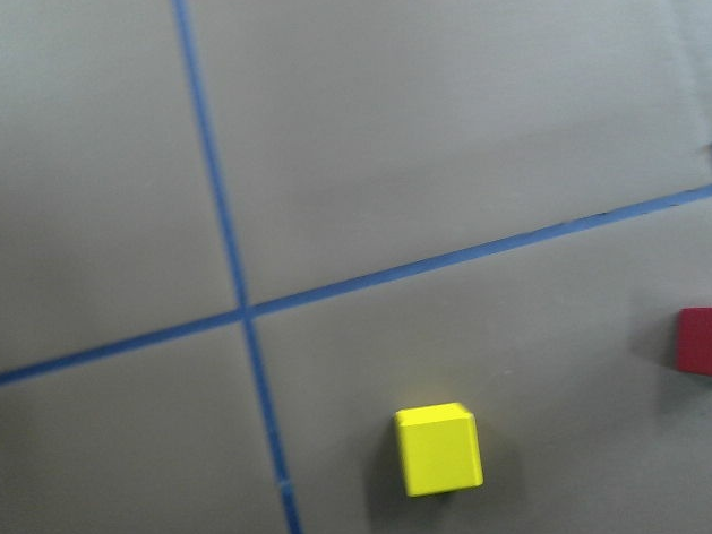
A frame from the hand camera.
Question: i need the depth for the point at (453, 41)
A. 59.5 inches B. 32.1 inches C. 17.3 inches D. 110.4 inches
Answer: C

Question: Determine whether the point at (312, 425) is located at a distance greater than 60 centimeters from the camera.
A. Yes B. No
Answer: B

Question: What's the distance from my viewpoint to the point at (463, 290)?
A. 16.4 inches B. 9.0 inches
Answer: A

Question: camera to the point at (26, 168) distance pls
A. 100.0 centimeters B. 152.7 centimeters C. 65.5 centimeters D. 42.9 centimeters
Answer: D

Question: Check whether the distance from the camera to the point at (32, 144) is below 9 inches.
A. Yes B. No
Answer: B

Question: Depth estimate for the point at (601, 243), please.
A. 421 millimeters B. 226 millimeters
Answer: A

